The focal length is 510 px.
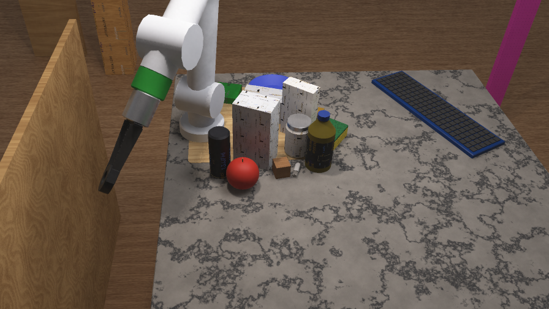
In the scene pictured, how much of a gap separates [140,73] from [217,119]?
424 mm

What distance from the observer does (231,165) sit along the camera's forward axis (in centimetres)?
124.3

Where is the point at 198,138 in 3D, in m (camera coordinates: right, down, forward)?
(-0.206, -0.044, 1.394)

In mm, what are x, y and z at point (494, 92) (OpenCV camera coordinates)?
(1060, -296, 2461)

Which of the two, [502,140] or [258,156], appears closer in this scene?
[258,156]

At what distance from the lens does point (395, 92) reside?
1.609 m

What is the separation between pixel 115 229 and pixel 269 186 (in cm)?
94.7

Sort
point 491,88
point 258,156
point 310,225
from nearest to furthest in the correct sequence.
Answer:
1. point 310,225
2. point 258,156
3. point 491,88

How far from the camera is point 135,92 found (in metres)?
1.024

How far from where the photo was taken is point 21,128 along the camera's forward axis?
112.6 centimetres

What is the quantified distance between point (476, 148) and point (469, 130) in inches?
3.32

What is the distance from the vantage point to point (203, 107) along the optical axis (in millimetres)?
1337

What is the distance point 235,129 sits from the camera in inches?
50.63

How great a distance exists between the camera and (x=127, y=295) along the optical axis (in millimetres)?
1811

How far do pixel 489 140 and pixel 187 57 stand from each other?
2.923ft

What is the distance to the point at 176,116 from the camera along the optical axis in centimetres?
150.1

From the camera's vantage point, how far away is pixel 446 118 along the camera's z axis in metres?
1.515

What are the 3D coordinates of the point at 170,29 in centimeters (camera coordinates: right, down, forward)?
(-20.7, -24.7, 101.5)

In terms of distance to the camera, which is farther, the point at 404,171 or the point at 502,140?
the point at 502,140

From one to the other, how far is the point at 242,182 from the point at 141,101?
0.335 m

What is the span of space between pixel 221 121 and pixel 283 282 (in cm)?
53.8

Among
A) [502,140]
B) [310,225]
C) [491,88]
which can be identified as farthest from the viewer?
[491,88]
